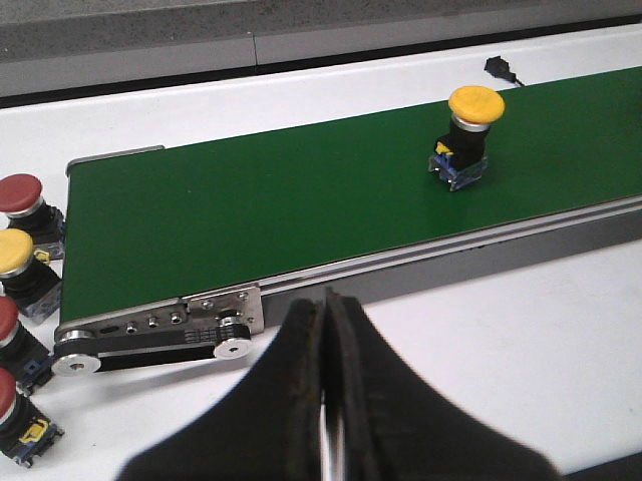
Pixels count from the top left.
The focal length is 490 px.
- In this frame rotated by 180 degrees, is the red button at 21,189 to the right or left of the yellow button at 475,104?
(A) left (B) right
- (B) right
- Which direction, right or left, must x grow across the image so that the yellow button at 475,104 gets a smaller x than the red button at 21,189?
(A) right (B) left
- (B) left
